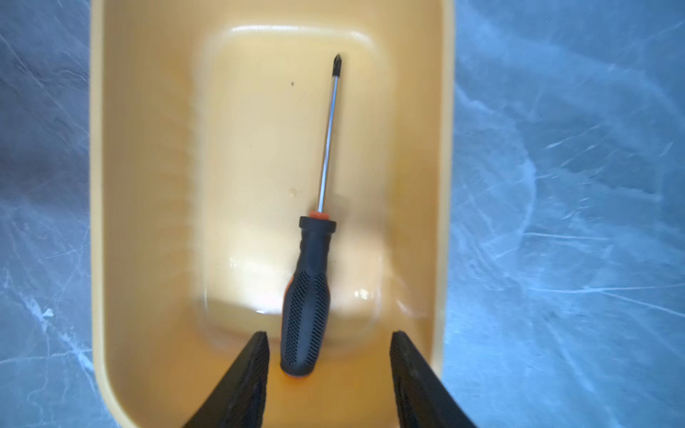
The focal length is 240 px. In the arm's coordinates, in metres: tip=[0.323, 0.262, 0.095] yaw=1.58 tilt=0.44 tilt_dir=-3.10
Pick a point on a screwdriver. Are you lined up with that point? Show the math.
Screwdriver: pixel (308, 296)
Where the gripper would land: (335, 277)
Gap right in the picture ≈ -0.018 m
Gap up in the picture ≈ -0.004 m
Picture right, in the arm's axes = (cos(yaw), sin(yaw)) = (cos(1.58), sin(1.58)) = (-0.009, 1.000)
Picture up, in the arm's axes = (-sin(yaw), cos(yaw)) = (-1.000, -0.009)
Move = gap right · picture right + gap up · picture up = -0.018 · (-0.009, 1.000) + (-0.004) · (-1.000, -0.009) = (0.004, -0.018) m
Goal = tip + move = (0.323, 0.262) + (0.004, -0.018) = (0.327, 0.244) m
Distance to move = √(0.004² + (-0.018)²) = 0.018 m
Lined up (within 0.02 m)? 0.018 < 0.02, so yes
